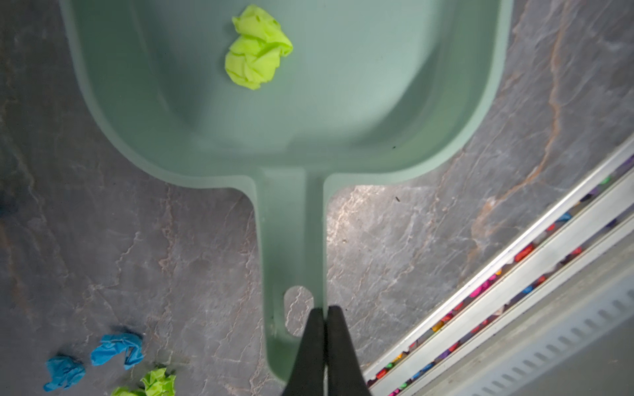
What's the planar correction from the current tool axis to the pale green dustpan at <377, 98>? No need to be exact.
0.03 m right / 0.08 m up
